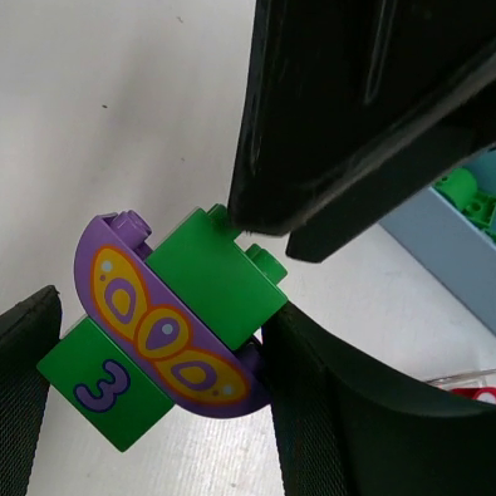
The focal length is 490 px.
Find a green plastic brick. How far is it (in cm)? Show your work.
Position in the image: (121, 404)
Endpoints: (60, 341), (148, 429)
Size in pixels = sqrt((148 - 60)^2 + (429 - 341)^2) = 124 px
True size ≈ 3.1 cm
Depth = focal length * true size / size in pixels = 490 * 3.1 / 124 = 12.2 cm
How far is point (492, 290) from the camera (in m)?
0.36
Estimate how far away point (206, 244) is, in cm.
11.7
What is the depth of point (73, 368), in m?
0.12
